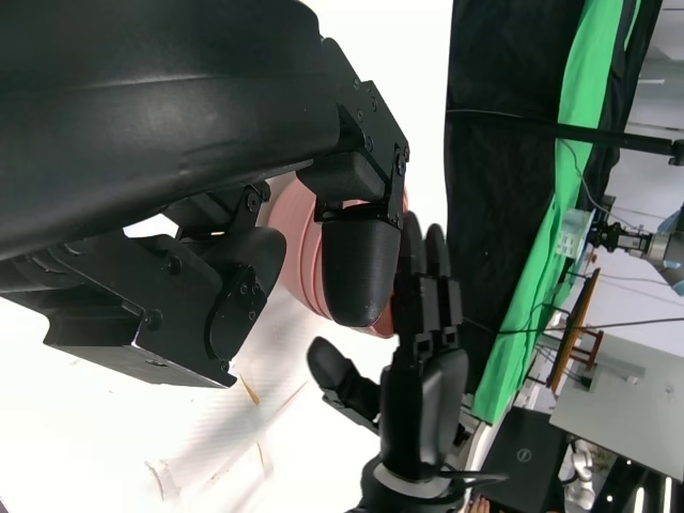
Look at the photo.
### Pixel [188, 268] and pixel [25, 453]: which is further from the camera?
pixel [25, 453]

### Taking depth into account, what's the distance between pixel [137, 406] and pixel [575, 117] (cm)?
84.2 cm

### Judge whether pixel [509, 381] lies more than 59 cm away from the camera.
yes

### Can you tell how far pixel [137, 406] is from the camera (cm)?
27.4 cm

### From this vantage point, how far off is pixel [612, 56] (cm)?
87.9 cm

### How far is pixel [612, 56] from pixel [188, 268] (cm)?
107.1 cm

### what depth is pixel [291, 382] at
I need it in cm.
42.3 cm

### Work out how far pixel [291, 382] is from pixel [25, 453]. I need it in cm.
23.2 cm

